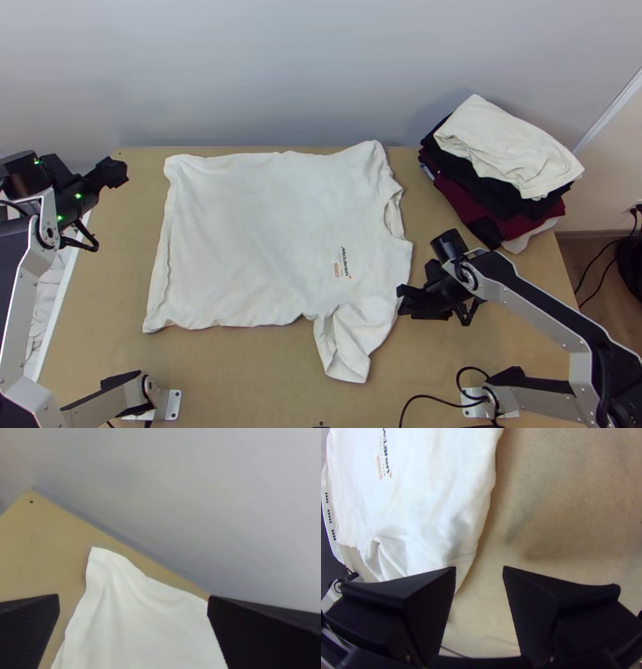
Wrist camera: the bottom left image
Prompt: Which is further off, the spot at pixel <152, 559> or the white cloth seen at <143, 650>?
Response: the spot at pixel <152, 559>

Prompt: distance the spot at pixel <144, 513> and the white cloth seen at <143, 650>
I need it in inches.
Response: 10.4 in

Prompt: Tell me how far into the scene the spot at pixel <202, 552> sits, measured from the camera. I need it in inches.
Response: 21.5 in

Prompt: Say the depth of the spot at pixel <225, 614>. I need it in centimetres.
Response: 9.7 cm

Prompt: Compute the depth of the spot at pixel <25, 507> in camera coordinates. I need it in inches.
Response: 16.5 in

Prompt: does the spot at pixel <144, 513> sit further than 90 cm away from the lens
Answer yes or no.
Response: no

